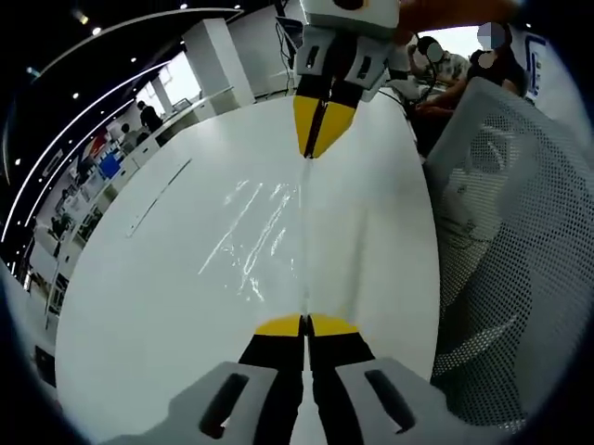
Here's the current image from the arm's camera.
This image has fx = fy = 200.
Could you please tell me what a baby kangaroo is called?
A joey
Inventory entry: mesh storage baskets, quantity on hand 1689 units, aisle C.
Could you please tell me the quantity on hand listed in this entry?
1689 units
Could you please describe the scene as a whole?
A wide-angle view shows two grippers with yellow and black tips facing each other over a white tabletop, with shiny, transparent material visible between them. A grey mesh container stands at the right, and people can be seen in the background. The room has a dark ceiling with bright strip lights and spotlights.
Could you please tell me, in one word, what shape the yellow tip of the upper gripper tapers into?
Point
What depth does the camera see the white table at (x=140, y=278) at in millimeters?
around 244 mm
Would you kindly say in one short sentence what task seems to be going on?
Two grippers seem to be handling a thin, clear piece of material over a table.
